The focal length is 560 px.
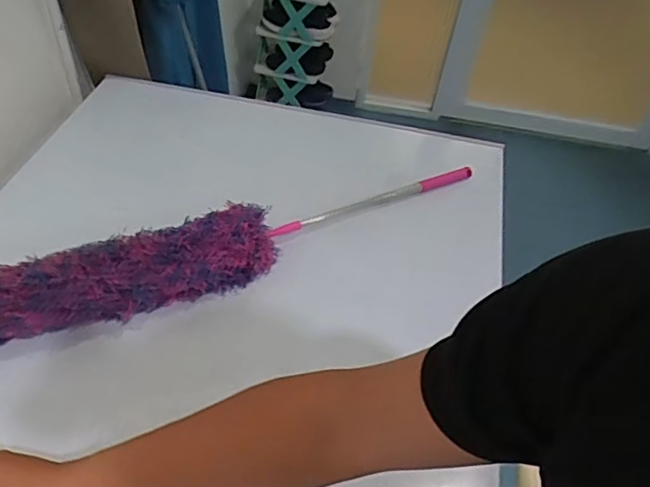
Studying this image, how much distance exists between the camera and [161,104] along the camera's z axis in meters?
1.082

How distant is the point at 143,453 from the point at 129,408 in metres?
0.202

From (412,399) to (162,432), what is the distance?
8.47 inches

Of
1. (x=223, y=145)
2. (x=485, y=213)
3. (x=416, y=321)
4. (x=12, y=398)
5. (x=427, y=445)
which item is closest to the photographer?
(x=427, y=445)

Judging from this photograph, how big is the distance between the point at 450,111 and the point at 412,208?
1713 millimetres

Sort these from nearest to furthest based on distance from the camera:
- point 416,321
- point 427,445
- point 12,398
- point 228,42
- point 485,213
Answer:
point 427,445, point 12,398, point 416,321, point 485,213, point 228,42

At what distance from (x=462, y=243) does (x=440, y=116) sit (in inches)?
64.19

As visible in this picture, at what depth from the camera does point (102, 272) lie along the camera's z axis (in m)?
0.674

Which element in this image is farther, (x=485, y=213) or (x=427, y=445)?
(x=485, y=213)

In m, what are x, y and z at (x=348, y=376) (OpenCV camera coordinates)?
(0.017, 0.099, 0.428)

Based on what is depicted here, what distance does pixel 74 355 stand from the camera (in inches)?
26.99

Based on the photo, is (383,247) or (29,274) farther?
(383,247)

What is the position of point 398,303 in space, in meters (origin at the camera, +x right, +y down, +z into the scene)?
(0.109, 0.090, 0.867)

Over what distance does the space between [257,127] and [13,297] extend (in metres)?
0.588

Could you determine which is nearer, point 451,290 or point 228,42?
point 451,290

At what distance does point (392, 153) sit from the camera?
110.5 centimetres

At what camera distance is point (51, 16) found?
0.992 m

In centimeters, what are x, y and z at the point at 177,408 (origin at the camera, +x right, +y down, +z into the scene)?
(-17.5, 19.6, 65.9)

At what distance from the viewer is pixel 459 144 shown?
1.078 meters

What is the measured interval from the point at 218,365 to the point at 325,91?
163.2 cm

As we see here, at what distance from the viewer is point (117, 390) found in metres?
0.655

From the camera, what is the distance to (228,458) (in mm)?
442

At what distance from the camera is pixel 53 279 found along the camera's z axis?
653 millimetres
